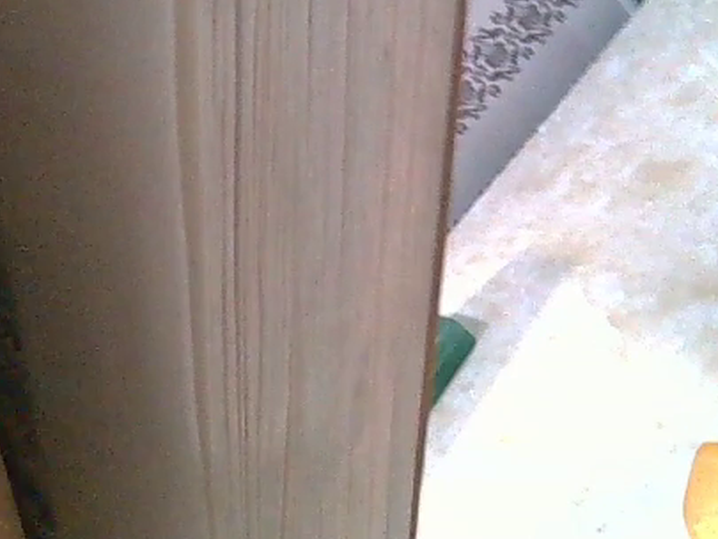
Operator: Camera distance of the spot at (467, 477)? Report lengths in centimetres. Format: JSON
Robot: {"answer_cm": 49.7}
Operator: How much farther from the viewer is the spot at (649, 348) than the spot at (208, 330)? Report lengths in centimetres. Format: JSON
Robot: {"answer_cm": 38.4}
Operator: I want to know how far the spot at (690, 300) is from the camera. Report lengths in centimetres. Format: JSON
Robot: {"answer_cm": 44.8}
